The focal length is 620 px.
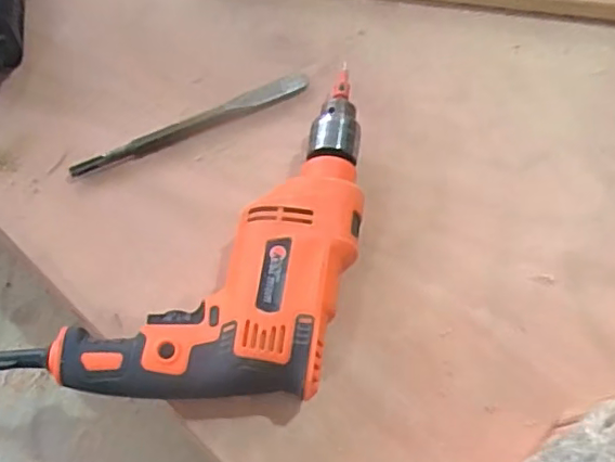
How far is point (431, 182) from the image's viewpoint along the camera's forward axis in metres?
0.535

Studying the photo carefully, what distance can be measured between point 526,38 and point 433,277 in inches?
10.01

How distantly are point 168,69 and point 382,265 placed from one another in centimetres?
25.9

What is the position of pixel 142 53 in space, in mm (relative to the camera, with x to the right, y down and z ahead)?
(-151, -161, 565)

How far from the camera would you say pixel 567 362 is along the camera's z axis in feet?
1.590

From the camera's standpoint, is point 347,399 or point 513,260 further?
point 513,260

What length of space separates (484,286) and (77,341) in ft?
1.028

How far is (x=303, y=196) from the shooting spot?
1.483 feet

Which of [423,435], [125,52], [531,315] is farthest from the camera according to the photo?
[125,52]

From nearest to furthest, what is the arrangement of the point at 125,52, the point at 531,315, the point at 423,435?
the point at 423,435
the point at 531,315
the point at 125,52

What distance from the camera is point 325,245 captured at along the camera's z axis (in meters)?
0.438

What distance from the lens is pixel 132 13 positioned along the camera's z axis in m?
0.584

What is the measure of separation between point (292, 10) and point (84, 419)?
0.413m

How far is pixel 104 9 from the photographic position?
586 mm

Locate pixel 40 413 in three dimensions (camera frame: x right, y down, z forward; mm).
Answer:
(-235, 160, 517)

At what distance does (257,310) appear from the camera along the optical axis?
41.5cm

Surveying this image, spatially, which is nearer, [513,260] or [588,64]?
[513,260]

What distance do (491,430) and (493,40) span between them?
350 mm

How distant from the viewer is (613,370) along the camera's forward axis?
48.3cm

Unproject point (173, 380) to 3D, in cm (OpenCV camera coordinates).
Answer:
(-9.1, 10.1, 40.8)

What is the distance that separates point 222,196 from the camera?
0.517m

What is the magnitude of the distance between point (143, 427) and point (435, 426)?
246 mm

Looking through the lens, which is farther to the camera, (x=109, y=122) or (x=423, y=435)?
(x=109, y=122)
